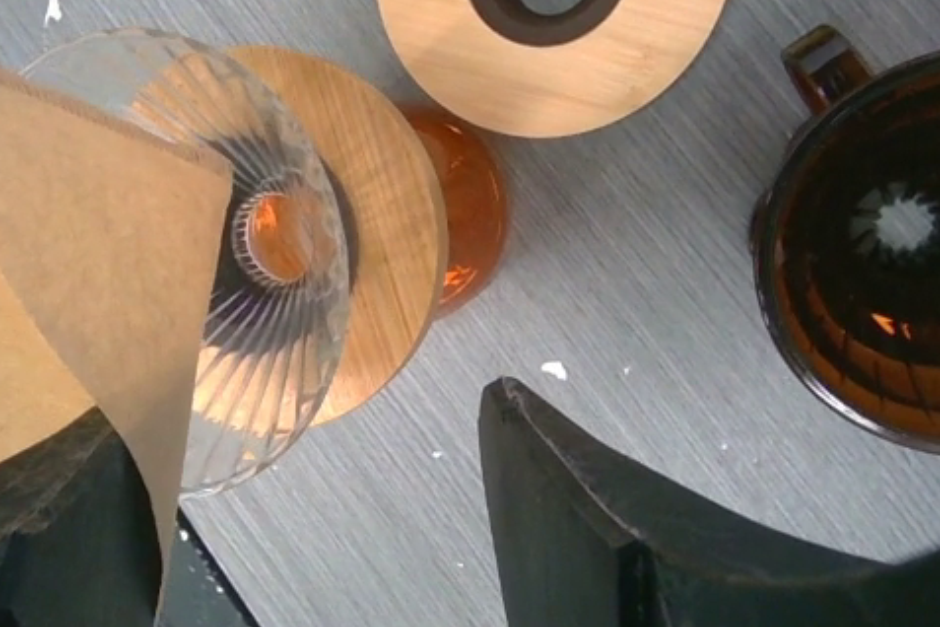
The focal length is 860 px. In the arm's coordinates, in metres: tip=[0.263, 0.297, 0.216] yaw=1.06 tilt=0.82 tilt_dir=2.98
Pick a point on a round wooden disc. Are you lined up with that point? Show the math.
Round wooden disc: at (527, 87)
Where the gripper would land, going straight down: (421, 331)
Offset right in the image ≈ 0.008 m
Offset up in the image ≈ 0.070 m
Image right, in the arm's axes = (cos(yaw), sin(yaw)) = (cos(1.06), sin(1.06)) = (0.489, 0.872)
Image up, in the arm's axes = (-sin(yaw), cos(yaw)) = (-0.872, 0.489)
Move = offset right * image right + offset up * image up = 0.008 * (0.489, 0.872) + 0.070 * (-0.872, 0.489) = (-0.057, 0.041) m
Goal = tip + move = (0.263, 0.297) + (-0.057, 0.041) = (0.206, 0.338) m
Length of the move = sqrt((-0.057)^2 + 0.041^2) = 0.070 m
Lined up (within 0.02 m)? 0.070 >= 0.02, so no
